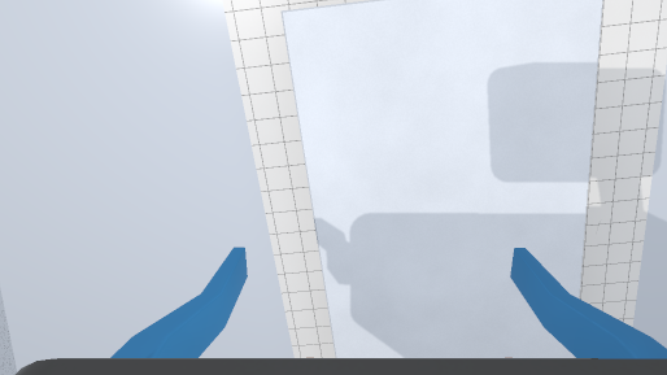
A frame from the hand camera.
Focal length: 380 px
1. Which side of the fingers is the box at [447, 160] on, and how far over? [mm] Use a full sentence.
With respect to the gripper tips, the lateral displacement of the box at [447, 160] is 35 mm to the right.
2. Distance the end effector must still advance to come level with the box at [447, 160]? [mm] Use a full sentence.
Measured along the approach axis, the fingertips are short of the box at [447, 160] by 52 mm.
3. How far from the tips of my gripper is the surface at [0, 161]? [mm] Use a full sentence.
The distance from the fingertips to the surface at [0, 161] is 216 mm.
4. to get to the surface at [84, 117], which way does the gripper go and how far on each axis
[mm] Use a full sentence.
My fingers reach the surface at [84, 117] once I move 150 mm to the left, 37 mm up and 76 mm forward.
5. wrist camera vertical offset from the tool axis to the box at [447, 160]
[mm] Use a full sentence.
In the wrist view, the vertical jog that puts the tool tip in line with the box at [447, 160] is 21 mm up.
